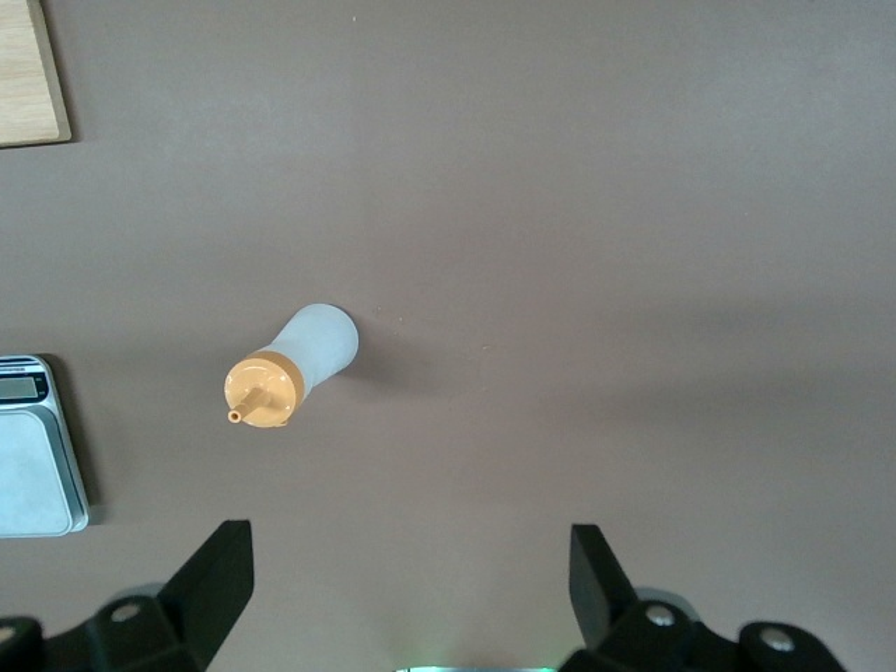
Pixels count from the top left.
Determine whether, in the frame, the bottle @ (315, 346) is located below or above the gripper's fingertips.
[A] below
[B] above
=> B
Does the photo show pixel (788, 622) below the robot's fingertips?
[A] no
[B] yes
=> B
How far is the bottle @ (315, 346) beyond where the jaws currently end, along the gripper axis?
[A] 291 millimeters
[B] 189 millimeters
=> A
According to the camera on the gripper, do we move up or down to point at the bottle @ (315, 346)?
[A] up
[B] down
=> A
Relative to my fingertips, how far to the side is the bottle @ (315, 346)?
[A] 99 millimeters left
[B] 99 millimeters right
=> A
